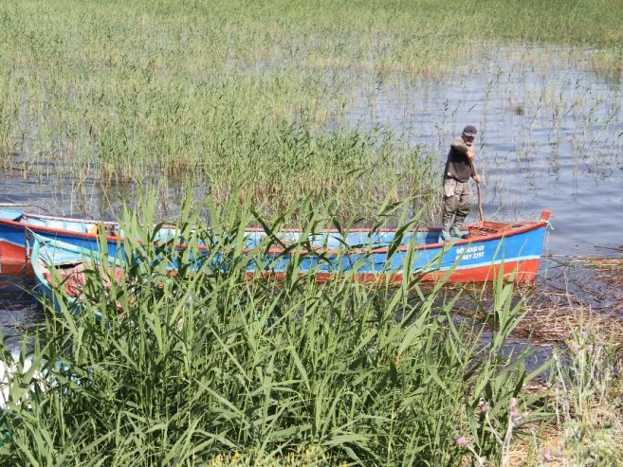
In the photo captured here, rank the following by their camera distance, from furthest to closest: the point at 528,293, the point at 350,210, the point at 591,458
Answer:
the point at 350,210 > the point at 528,293 > the point at 591,458

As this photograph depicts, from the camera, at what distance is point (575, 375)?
5309 mm

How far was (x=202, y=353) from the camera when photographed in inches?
208

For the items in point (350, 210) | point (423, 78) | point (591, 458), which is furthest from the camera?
point (423, 78)

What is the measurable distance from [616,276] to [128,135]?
8.43m

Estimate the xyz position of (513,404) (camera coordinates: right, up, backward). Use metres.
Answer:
(0.88, -0.75, -4.03)

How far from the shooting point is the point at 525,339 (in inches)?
361

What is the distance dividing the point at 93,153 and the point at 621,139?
10.8 metres

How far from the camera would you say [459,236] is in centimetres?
1130

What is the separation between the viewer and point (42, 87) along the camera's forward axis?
1877cm

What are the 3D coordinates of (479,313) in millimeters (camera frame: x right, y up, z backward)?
(1783, -846, -9814)

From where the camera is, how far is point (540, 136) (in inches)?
760

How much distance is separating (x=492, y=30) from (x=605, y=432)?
29628 mm

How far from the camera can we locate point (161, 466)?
470 cm

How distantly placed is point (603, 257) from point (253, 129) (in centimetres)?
634

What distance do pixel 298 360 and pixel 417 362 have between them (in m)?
0.81

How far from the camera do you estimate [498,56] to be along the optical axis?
28.2 m

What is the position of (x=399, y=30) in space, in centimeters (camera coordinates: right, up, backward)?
(291, 671, -3056)

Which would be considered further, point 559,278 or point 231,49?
point 231,49

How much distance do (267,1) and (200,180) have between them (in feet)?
73.1

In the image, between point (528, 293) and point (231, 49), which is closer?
point (528, 293)

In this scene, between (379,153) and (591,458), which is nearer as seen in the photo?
(591,458)

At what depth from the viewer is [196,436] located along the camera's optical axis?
501 centimetres
